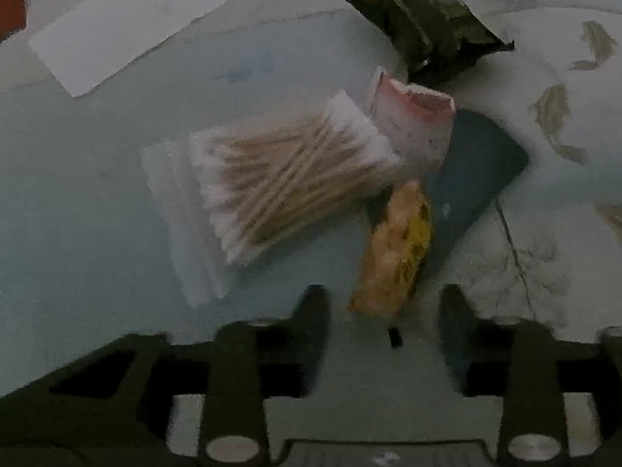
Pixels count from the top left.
- ok so the white paper sheet near (150, 6) and the dark green packet near (424, 20), which one is further away from the camera in this shot
= white paper sheet
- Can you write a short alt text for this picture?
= A robot gripper reaches over a patterned surface holding a bag of cotton swabs and several small packets.
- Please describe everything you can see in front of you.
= A clear bag of cotton swabs lies on a pale blue-green surface, next to a small orange-and-yellow item, a pink-and-white packet and a flat dark teal object. A dark green packet and a white piece of paper are near the far edge, and a fish-and-plant pattern shows on the right. My dark gripper jaws are in the foreground.
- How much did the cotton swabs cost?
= I can't tell their price from a photo.
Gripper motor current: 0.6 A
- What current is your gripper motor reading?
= My gripper motor current reads 0.6 A.
- Measure the yellow snack packet near (393, 260) for me, longest side. Measure in inches. A rough figure will do. Number only.
= 2
